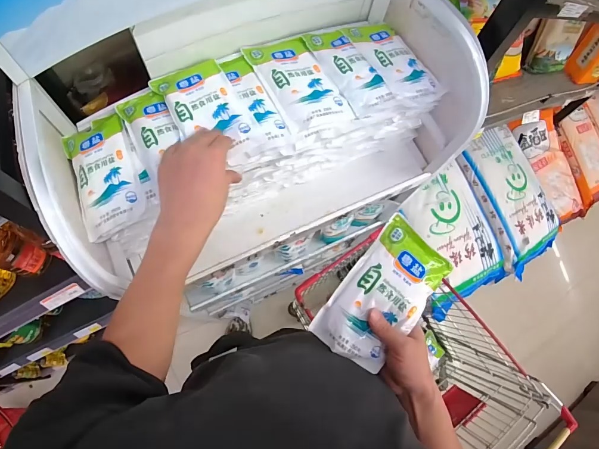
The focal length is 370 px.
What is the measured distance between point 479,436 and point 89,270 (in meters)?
1.02

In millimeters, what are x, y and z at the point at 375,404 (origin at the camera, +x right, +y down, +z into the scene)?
(88, 190, 358)

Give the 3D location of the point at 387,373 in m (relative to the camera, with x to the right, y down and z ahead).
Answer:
(0.116, 0.183, 0.427)

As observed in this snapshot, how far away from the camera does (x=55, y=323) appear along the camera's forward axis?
947 mm

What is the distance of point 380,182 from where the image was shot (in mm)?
691

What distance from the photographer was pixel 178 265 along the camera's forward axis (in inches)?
15.22

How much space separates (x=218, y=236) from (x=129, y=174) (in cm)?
21.0

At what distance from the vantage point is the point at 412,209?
1.13 m

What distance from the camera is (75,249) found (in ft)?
1.15

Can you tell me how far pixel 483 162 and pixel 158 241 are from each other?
1.20 m

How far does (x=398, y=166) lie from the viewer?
0.70 metres

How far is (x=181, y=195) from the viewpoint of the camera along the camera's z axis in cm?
39.7

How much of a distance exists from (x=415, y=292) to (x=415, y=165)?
35.6 centimetres

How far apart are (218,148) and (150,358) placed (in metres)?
0.26

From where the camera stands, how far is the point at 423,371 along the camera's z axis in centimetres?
41.0

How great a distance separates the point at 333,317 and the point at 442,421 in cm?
20.8

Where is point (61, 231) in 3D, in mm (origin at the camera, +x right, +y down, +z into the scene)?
(-252, -1, 332)

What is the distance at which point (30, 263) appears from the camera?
55.3 centimetres
